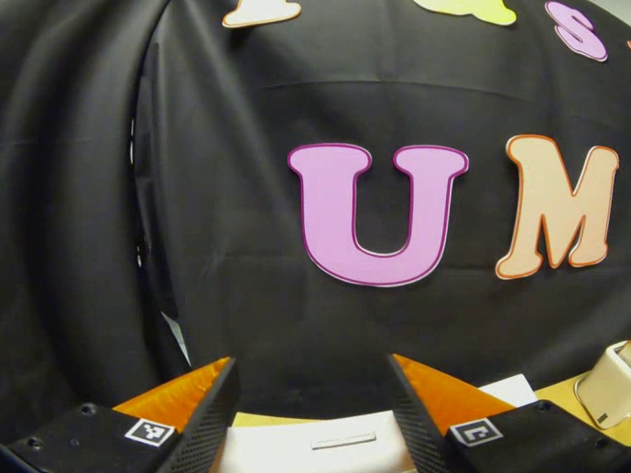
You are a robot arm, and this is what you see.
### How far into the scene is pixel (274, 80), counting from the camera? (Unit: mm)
459 millimetres

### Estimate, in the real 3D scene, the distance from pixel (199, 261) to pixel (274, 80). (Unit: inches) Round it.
16 inches

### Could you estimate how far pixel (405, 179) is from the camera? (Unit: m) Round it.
0.45 metres

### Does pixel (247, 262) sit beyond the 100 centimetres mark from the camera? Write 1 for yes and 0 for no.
0

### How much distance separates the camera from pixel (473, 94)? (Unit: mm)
384 millimetres

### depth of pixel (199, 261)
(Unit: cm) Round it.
49 centimetres

